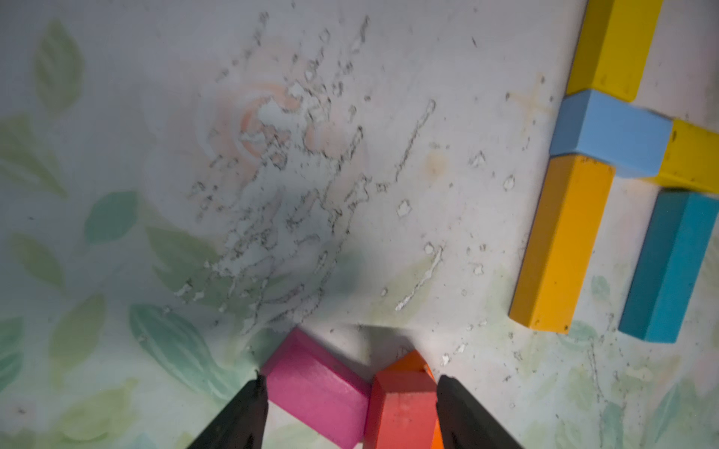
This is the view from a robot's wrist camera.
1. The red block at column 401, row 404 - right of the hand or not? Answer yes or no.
yes
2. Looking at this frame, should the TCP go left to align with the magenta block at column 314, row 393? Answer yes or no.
yes
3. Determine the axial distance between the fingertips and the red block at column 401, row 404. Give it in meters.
Roughly 0.009 m.
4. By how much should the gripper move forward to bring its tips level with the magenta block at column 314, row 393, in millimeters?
14 mm from the fingertips.
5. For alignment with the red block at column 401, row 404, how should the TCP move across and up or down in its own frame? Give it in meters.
The gripper should go 0.022 m right and 0.029 m down.
